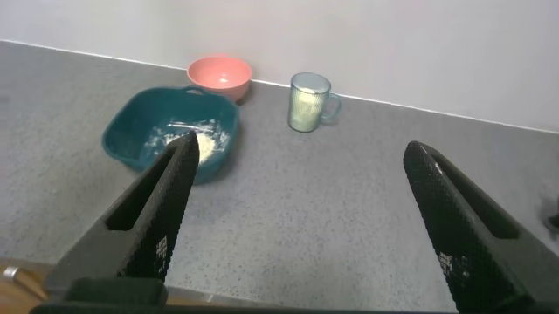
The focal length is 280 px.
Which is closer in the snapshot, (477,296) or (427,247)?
(477,296)

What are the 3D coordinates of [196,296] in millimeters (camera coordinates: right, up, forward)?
(-112, -188, 387)

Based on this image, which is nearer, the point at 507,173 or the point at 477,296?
the point at 477,296

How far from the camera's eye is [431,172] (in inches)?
4.00

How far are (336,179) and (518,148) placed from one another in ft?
1.651

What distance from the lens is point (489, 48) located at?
64.2cm

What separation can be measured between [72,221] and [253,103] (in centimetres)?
44.3

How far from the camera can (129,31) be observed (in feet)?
2.409

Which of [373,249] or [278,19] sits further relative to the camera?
[278,19]

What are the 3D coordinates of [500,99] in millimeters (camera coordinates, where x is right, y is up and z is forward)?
(571, 155, 720)

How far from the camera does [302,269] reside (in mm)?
428

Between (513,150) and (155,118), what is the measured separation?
2.744 ft

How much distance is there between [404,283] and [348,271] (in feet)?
0.288

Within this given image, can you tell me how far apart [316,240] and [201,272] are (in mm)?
186

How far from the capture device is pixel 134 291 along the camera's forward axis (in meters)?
0.061

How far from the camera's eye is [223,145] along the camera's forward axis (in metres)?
0.576

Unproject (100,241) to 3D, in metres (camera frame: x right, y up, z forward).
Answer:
(-0.045, -0.021, 0.072)

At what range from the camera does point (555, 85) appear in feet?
2.224

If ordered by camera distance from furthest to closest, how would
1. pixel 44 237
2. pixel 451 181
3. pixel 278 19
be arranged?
pixel 278 19 → pixel 44 237 → pixel 451 181

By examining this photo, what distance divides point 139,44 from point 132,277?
839mm

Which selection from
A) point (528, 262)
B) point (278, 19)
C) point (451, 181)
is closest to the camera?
point (528, 262)

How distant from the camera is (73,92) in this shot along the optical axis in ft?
2.202

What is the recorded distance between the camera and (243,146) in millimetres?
596
